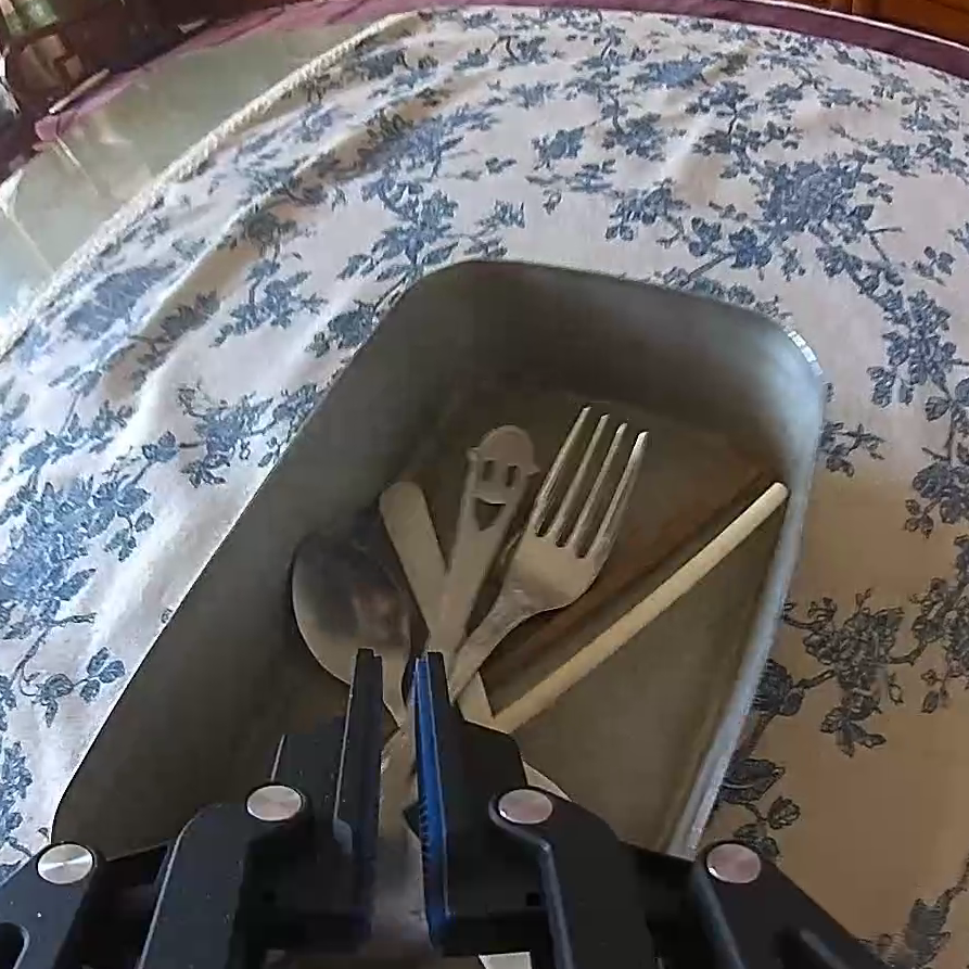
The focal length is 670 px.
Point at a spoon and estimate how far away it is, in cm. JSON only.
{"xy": [349, 608], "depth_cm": 18.2}
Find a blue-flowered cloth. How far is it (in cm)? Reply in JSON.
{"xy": [965, 407], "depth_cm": 17.8}
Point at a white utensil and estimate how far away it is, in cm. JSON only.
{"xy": [566, 538], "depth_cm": 18.3}
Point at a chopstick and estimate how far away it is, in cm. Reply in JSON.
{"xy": [675, 588], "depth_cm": 16.4}
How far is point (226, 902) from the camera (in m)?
0.06
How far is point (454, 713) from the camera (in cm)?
10.3
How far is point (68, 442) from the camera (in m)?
0.29
